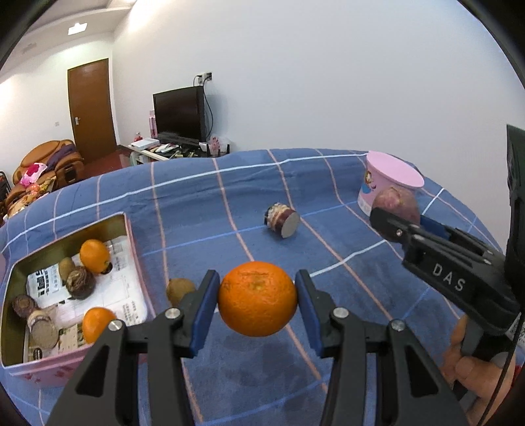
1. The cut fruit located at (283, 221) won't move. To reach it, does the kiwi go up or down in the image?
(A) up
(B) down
A
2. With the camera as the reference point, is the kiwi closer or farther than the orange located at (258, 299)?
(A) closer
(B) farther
B
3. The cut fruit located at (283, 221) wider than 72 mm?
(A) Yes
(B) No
B
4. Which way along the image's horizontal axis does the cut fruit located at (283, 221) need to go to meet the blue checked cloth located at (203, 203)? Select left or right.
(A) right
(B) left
B
